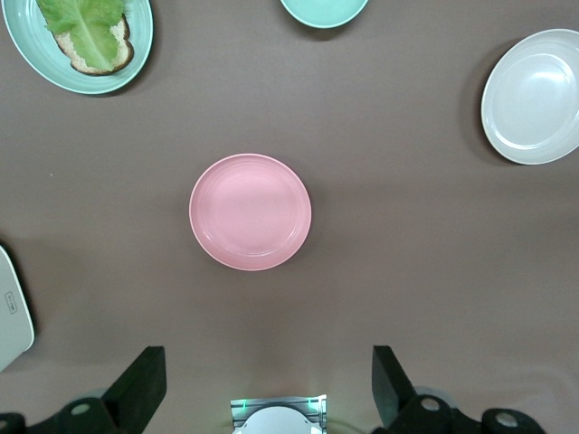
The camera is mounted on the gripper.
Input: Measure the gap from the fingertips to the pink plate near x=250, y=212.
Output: 440 millimeters.
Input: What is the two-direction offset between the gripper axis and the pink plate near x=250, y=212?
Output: Left by 62 millimeters; up by 39 millimeters.
